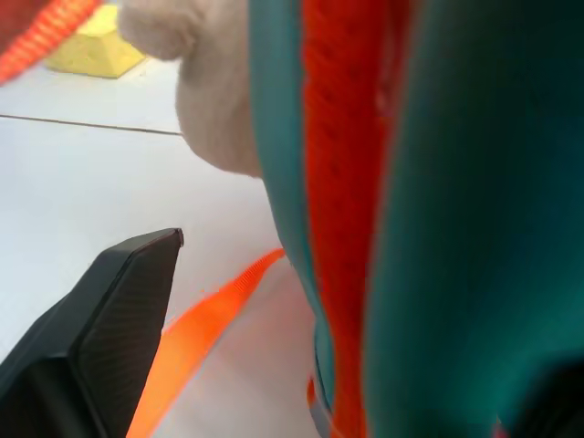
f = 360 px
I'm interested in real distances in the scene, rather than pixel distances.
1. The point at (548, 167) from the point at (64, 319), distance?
Somewhere around 0.076 m.
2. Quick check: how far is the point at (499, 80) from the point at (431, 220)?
0.020 m or so.
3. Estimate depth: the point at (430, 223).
The point at (430, 223) sits about 0.051 m away.
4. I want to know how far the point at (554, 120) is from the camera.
Around 0.044 m.
